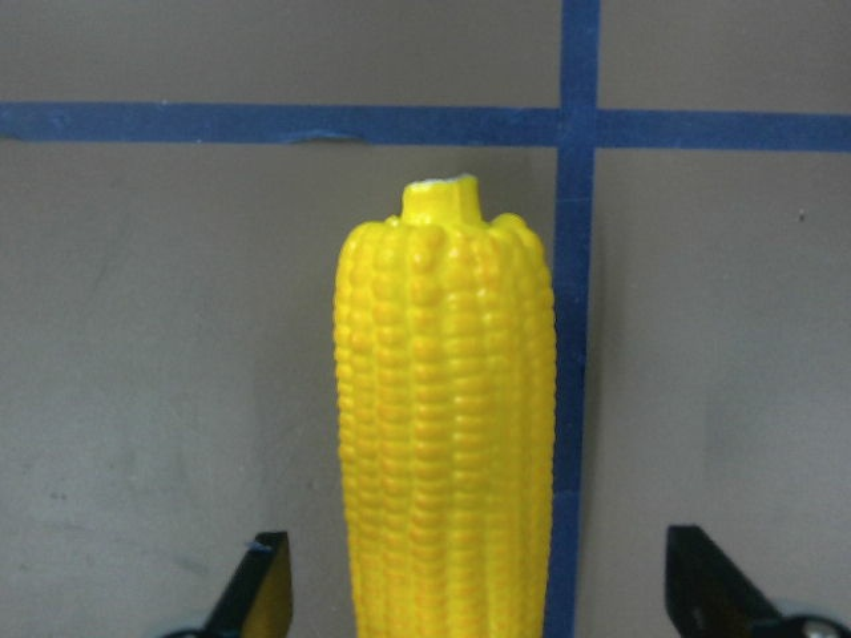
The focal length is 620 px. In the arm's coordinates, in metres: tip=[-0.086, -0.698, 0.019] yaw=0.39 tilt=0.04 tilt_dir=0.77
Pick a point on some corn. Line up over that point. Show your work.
Corn: at (444, 335)
Where the gripper would land: (474, 543)
Gap right in the picture: about -0.007 m
Gap up in the picture: about 0.058 m
Picture right, in the arm's axes = (cos(yaw), sin(yaw)) = (cos(0.39), sin(0.39)) = (0.925, 0.380)
Picture up, in the arm's axes = (-sin(yaw), cos(yaw)) = (-0.380, 0.925)
Move = gap right * picture right + gap up * picture up = -0.007 * (0.925, 0.380) + 0.058 * (-0.380, 0.925) = (-0.029, 0.051) m
Target = tip + move = (-0.086, -0.698) + (-0.029, 0.051) = (-0.115, -0.647) m
Length of the move = sqrt((-0.029)^2 + 0.051^2) = 0.059 m
Lined up already (within 0.02 m)? 0.059 >= 0.02, so no
